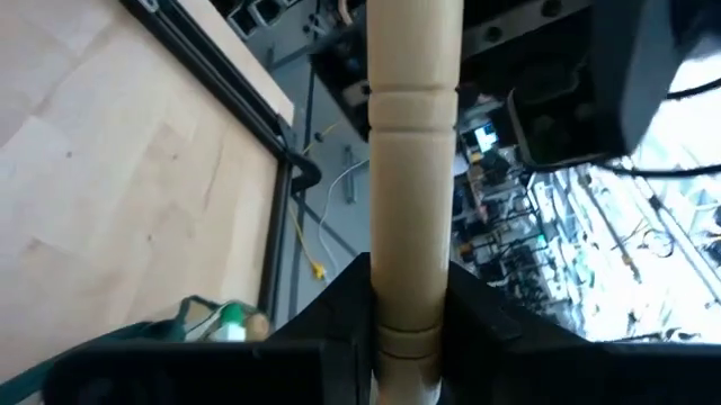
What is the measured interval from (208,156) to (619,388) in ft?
1.688

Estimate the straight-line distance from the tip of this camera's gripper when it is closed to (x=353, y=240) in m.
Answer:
2.937

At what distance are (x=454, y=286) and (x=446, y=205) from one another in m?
0.019

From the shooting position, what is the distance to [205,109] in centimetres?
51.3

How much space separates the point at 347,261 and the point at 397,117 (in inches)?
108.86

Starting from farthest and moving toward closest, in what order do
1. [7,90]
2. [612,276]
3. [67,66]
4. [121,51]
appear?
[612,276]
[121,51]
[67,66]
[7,90]

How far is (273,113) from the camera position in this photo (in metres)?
0.646

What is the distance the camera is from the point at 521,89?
162 mm

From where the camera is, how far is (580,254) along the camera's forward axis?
14.019ft

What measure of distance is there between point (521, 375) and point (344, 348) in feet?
0.084

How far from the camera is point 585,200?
4.516 metres

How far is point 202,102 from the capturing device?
0.510 m

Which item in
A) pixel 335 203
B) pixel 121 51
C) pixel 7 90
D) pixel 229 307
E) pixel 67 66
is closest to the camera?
pixel 229 307

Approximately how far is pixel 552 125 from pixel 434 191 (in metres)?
0.129

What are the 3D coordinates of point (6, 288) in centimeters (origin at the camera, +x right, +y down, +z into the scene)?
(-25.2, 5.9, 25.5)

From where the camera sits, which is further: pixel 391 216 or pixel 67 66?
pixel 67 66

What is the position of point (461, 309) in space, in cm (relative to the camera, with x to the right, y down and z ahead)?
(2.0, 2.1, 7.3)

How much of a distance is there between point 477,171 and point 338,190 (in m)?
3.581

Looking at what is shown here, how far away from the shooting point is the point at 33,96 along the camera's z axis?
312mm

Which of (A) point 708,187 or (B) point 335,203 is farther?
(A) point 708,187

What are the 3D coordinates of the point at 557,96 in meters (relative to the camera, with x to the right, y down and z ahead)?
(0.087, -0.049, 0.161)

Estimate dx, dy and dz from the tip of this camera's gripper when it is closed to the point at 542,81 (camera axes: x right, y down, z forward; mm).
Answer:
(67, -72, 46)

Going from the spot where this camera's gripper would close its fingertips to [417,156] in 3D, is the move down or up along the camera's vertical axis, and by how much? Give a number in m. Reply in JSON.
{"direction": "up", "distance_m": 0.028}

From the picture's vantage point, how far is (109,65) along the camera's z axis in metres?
0.391

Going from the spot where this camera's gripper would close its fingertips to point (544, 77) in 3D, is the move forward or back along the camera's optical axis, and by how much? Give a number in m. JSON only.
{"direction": "forward", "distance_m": 0.044}

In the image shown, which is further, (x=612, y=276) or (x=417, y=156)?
(x=612, y=276)

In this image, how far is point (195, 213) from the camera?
43.6 centimetres
